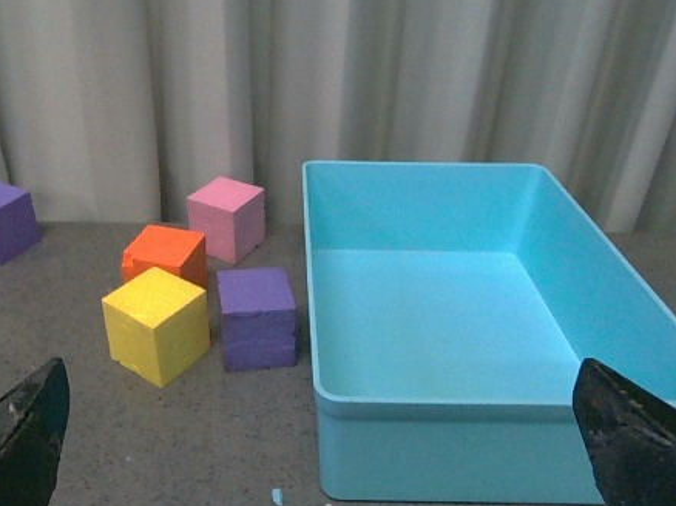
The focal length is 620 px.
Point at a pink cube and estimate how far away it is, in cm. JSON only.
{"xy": [224, 207], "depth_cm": 62.9}
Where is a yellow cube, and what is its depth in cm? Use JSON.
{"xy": [156, 318], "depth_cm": 46.3}
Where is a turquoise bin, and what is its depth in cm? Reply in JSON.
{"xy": [465, 284], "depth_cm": 60.5}
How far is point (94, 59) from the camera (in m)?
0.627
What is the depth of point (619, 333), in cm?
45.3
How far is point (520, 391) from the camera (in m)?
0.481
